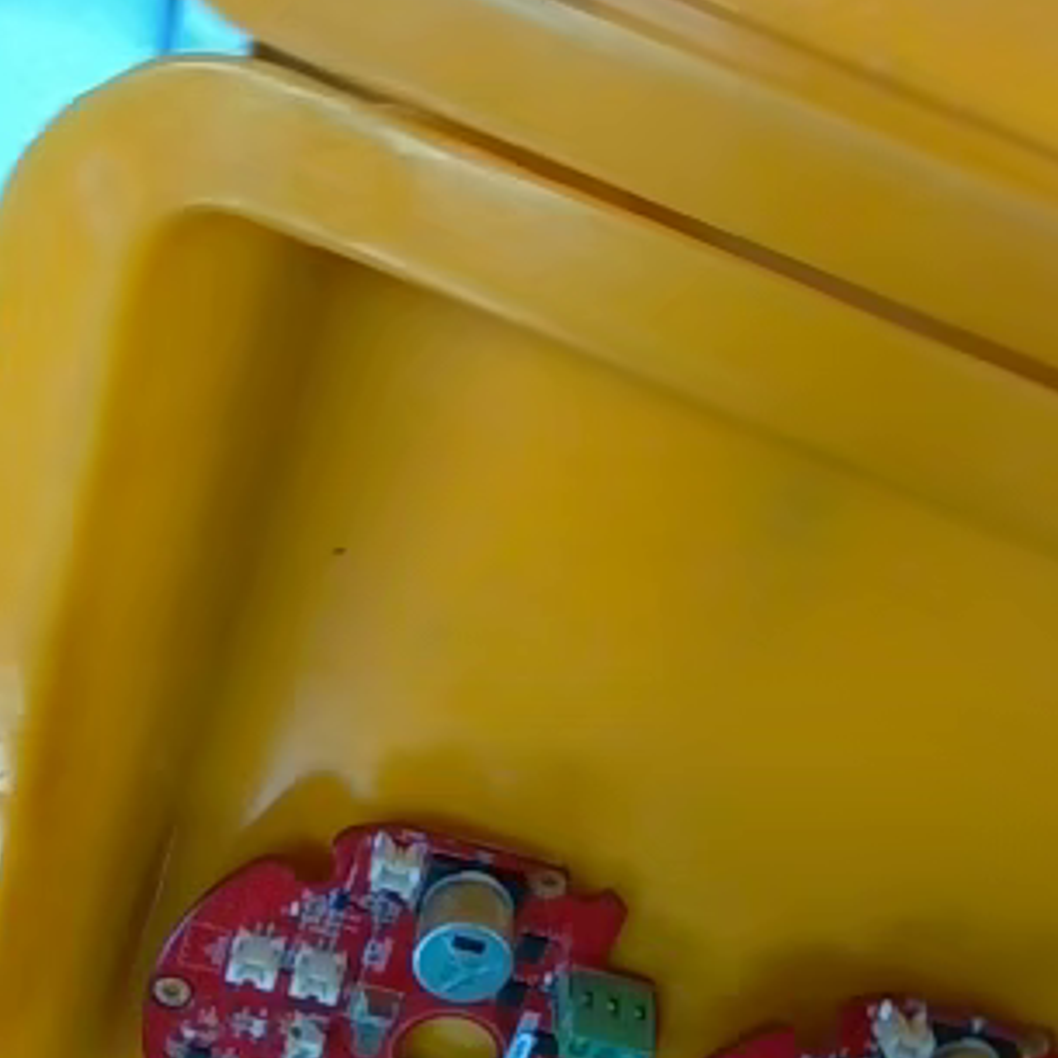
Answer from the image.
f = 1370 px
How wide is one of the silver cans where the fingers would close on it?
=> 15 millimeters
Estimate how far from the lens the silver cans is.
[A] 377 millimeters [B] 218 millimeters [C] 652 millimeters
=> [B]
